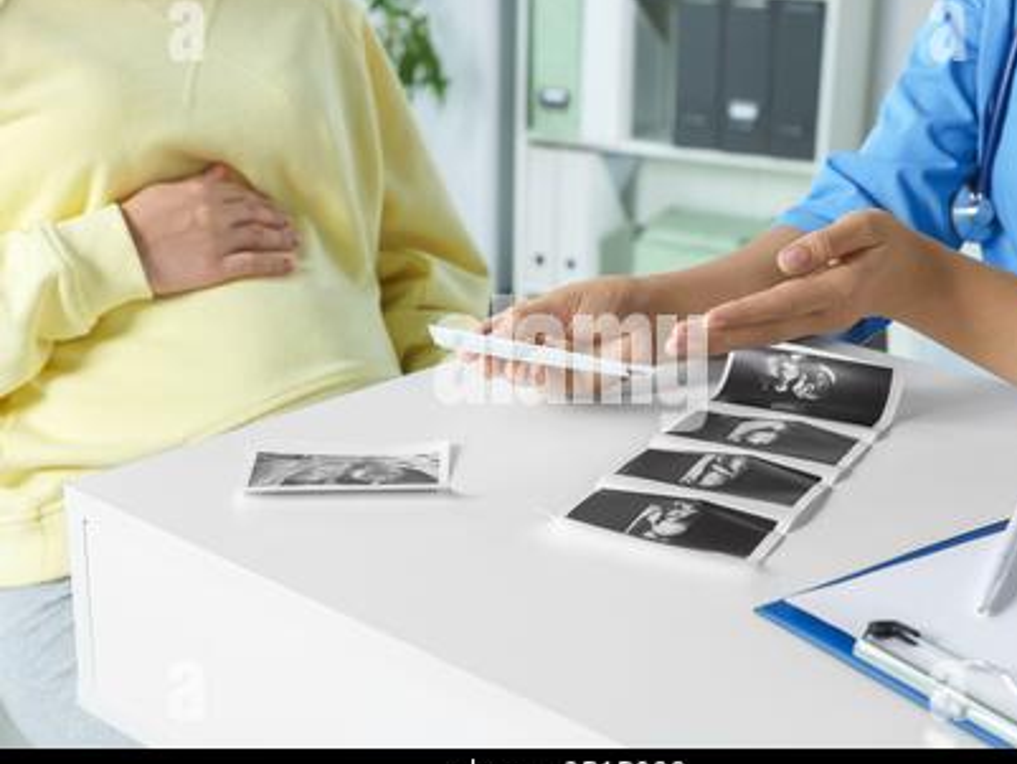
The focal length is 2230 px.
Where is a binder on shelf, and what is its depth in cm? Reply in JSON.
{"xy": [797, 77], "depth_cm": 411.1}
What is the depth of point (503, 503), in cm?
176.2
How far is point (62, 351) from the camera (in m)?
2.240
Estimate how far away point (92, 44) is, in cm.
223.6
